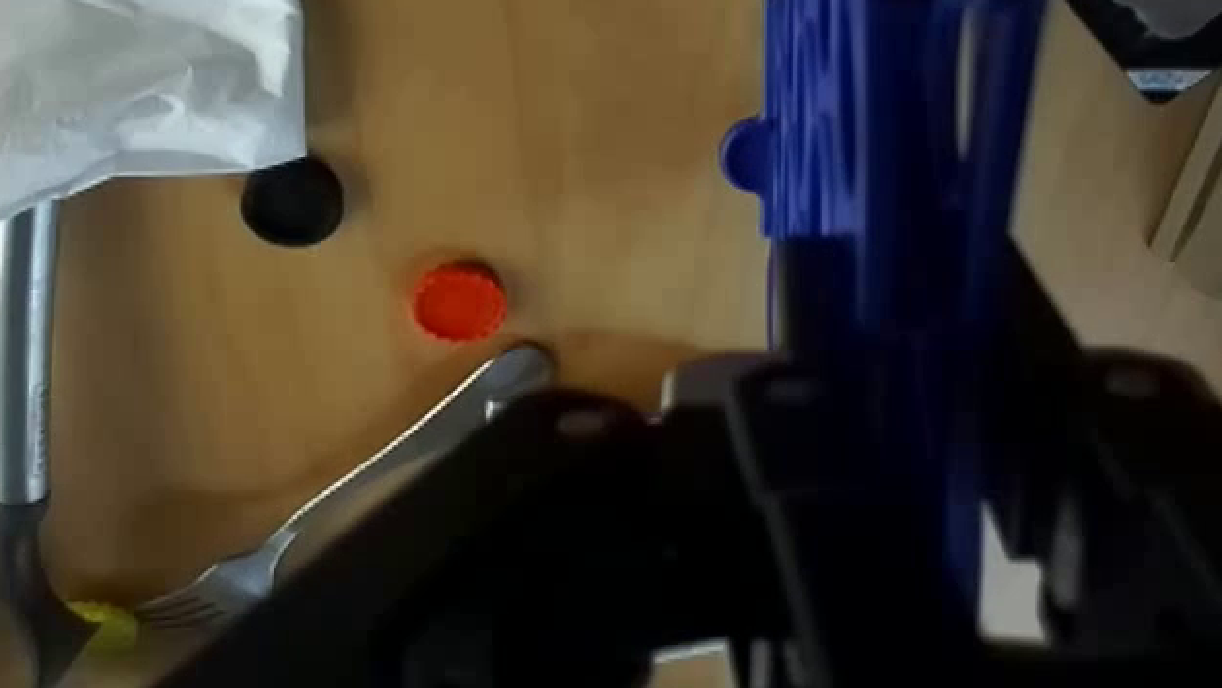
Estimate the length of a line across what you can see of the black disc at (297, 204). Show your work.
True span ≈ 3.2 cm
Endpoints: (244, 220), (345, 190)
Span in the image = √((345 − 244)² + (220 − 190)²) = 105 px
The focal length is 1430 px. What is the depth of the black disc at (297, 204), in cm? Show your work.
Distance = focal length × true span ÷ span in the image = 1430 × 3.2 ÷ 105 = 43.6 cm
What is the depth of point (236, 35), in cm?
39.7
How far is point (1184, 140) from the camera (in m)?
0.472
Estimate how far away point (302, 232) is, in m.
0.447
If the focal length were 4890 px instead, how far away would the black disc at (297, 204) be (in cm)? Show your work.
Distance = focal length × true span ÷ span in the image = 4890 × 3.2 ÷ 105 = 149.0 cm
